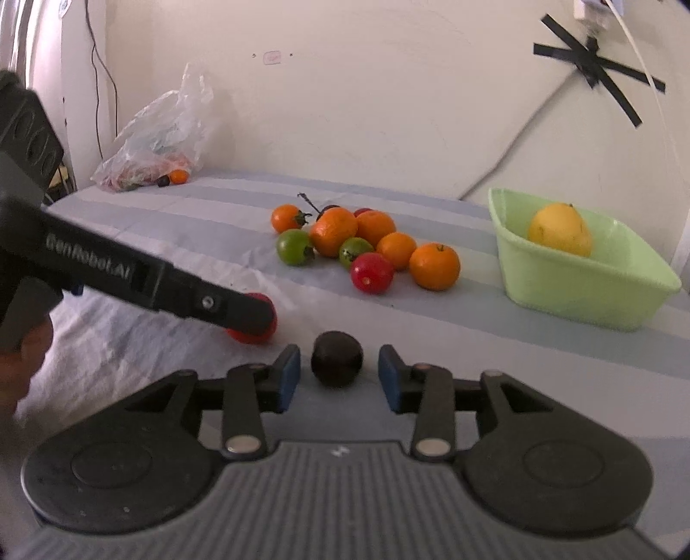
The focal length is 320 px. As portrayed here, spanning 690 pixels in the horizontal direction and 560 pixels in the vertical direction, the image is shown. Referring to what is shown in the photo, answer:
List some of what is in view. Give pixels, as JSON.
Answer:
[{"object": "red tomato", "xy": [247, 337]}]

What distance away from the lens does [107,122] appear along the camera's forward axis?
2.132 ft

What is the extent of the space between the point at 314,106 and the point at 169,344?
1.430 feet

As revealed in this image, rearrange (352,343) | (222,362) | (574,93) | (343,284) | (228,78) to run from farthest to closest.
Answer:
(228,78), (574,93), (343,284), (222,362), (352,343)

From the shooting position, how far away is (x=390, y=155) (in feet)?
1.532

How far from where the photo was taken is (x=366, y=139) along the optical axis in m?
0.468

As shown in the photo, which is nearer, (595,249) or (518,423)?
(518,423)

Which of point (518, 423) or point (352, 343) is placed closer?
point (518, 423)

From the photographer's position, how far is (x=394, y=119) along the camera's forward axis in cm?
43.5

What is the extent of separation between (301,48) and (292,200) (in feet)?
0.883

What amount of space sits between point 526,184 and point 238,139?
506 millimetres

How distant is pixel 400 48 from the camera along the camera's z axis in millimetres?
372

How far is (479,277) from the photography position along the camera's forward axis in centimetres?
24.3

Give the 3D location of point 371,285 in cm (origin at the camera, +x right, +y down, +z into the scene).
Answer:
(2.2, 0.6, 21.4)

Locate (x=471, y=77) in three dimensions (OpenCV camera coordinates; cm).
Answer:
(18.6, -27.7, 35.8)

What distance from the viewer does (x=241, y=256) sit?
0.887ft

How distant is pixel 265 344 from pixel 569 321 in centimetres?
21.2

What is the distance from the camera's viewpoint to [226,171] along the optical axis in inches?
22.80
